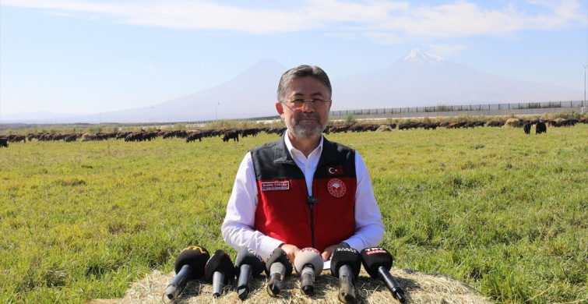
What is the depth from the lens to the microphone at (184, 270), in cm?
257.7
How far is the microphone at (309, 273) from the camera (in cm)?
233.4
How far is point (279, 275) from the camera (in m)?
2.348
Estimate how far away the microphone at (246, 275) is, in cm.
244.3
